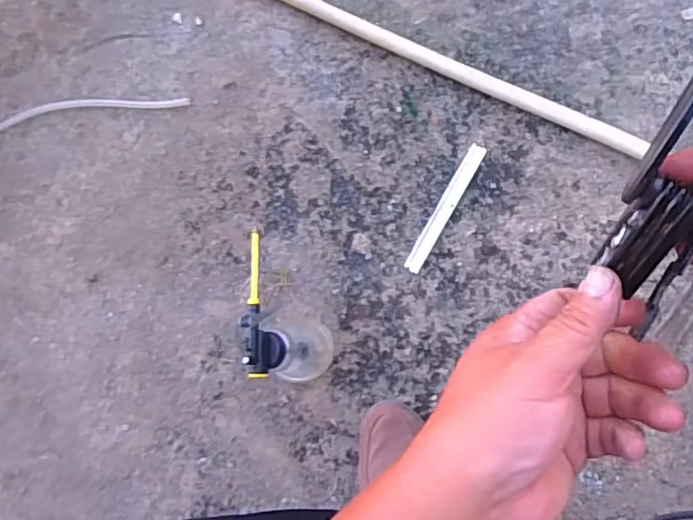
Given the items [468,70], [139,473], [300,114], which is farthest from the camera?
[139,473]

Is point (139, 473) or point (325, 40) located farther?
point (139, 473)

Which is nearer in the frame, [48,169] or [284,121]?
[284,121]

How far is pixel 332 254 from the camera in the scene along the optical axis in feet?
2.648

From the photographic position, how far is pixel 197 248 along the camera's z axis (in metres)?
0.869

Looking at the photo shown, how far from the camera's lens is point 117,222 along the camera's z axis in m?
0.897

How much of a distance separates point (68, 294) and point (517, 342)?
2.646 ft

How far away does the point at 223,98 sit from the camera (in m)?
0.853

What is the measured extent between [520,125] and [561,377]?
0.534 m

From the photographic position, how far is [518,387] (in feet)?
0.854

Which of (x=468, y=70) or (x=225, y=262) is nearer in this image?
(x=468, y=70)

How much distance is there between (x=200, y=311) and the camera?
2.862ft

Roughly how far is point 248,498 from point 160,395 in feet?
0.627

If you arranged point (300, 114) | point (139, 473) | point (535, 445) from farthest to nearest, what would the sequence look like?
point (139, 473), point (300, 114), point (535, 445)

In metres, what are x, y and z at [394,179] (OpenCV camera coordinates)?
(0.061, -0.102, 0.782)

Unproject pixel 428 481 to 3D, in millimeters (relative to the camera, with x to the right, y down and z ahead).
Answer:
(37, 98, 270)

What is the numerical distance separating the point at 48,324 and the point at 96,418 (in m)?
0.157

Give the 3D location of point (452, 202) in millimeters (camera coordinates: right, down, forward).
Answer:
(131, -71, 753)

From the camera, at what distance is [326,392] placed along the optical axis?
79.9cm

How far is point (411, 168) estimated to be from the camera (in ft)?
2.548

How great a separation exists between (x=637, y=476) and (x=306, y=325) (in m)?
0.434

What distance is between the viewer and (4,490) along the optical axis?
0.992m

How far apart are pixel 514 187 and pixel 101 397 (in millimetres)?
653
